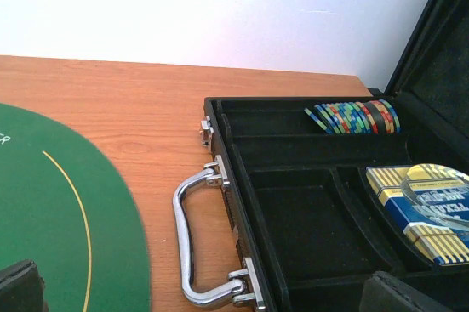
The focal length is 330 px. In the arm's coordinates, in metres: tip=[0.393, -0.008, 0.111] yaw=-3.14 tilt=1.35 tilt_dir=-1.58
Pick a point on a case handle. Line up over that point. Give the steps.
Case handle: pixel (184, 240)
Going straight down, the gripper lands: below the picture
Offset right in the picture ≈ -0.009 m
Offset up in the picture ≈ 0.091 m
Picture right, in the arm's axes = (cos(yaw), sin(yaw)) = (cos(-3.14), sin(-3.14)) = (-1.000, -0.002)
Picture up, in the arm's axes = (-sin(yaw), cos(yaw)) = (0.002, -1.000)
Move = offset right × picture right + offset up × picture up = -0.009 × (-1.000, -0.002) + 0.091 × (0.002, -1.000) = (0.009, -0.091) m
Goal = tip + move = (0.393, -0.008) + (0.009, -0.091) = (0.402, -0.099) m
Distance to move = √(0.009² + (-0.091)²) = 0.091 m
Lined up to begin with (within 0.02 m)? 0.091 ≥ 0.02, so no
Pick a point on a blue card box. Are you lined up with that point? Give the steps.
Blue card box: pixel (422, 209)
Going straight down, the gripper lands: below the picture
Offset right in the picture ≈ 0.158 m
Offset up in the picture ≈ 0.117 m
Picture right, in the arm's axes = (cos(yaw), sin(yaw)) = (cos(-3.14), sin(-3.14)) = (-1.000, -0.002)
Picture up, in the arm's axes = (-sin(yaw), cos(yaw)) = (0.002, -1.000)
Move = offset right × picture right + offset up × picture up = 0.158 × (-1.000, -0.002) + 0.117 × (0.002, -1.000) = (-0.158, -0.117) m
Goal = tip + move = (0.393, -0.008) + (-0.158, -0.117) = (0.235, -0.125) m
Distance to move = √((-0.158)² + (-0.117)²) = 0.197 m
Lined up (within 0.02 m)? 0.197 ≥ 0.02, so no
